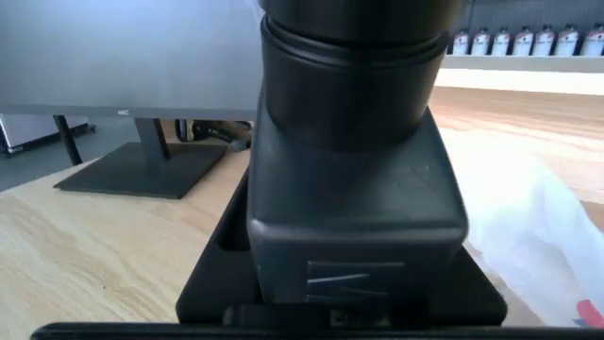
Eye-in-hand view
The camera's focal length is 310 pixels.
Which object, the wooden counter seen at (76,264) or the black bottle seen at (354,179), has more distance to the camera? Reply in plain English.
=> the wooden counter
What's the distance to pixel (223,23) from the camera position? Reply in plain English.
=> The depth is 41.9 cm.
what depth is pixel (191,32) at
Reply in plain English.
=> That's 43.3 cm.
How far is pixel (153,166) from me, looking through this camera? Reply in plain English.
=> It's about 53.0 cm away.
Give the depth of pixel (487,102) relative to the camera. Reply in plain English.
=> It's 39.2 cm away.
